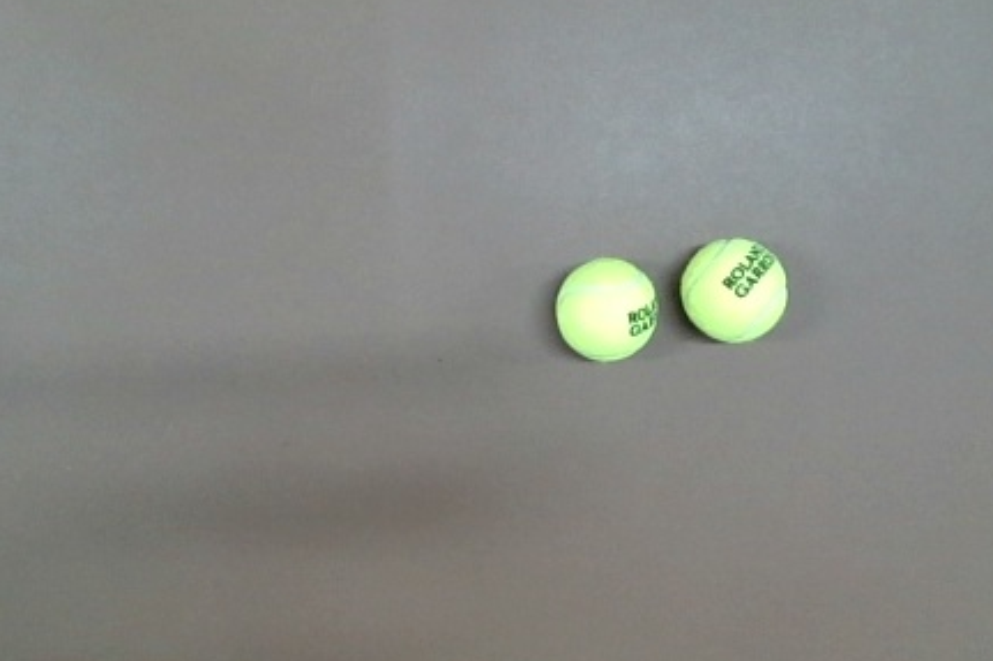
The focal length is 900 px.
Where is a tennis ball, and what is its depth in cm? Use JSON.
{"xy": [607, 298], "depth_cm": 57.1}
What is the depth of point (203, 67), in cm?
60.8
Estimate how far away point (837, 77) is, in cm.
59.8
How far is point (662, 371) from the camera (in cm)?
63.8
